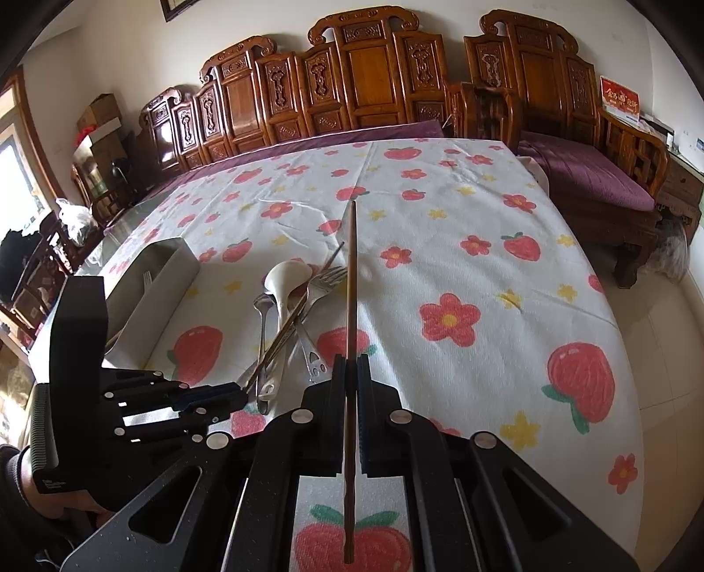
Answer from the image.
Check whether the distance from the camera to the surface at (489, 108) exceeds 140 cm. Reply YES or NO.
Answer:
NO
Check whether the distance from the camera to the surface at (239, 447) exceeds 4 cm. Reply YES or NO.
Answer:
YES
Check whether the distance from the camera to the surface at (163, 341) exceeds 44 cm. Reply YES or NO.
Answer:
NO
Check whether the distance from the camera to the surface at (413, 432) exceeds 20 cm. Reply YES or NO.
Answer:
NO
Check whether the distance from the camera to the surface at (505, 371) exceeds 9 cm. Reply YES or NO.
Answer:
YES
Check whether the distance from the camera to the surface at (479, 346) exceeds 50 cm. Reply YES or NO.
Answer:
NO
